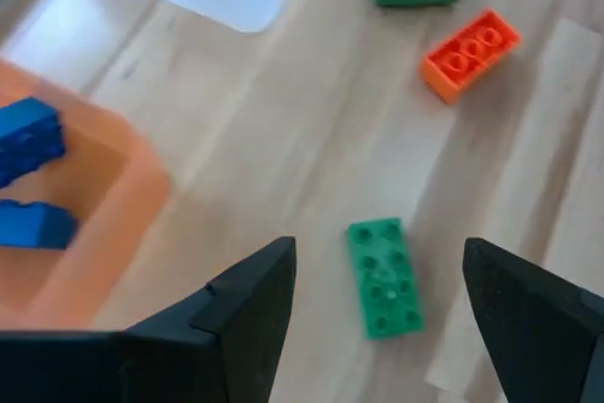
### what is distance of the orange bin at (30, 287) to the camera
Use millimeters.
220 millimeters

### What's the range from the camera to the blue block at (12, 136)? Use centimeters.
19.9 centimeters

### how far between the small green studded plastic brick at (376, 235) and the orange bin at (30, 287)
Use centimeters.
20.0 centimeters

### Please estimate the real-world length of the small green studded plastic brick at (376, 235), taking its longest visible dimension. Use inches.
2.5 inches

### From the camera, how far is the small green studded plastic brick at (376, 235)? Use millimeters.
222 millimeters

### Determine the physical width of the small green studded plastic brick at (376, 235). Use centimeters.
3.1 centimeters

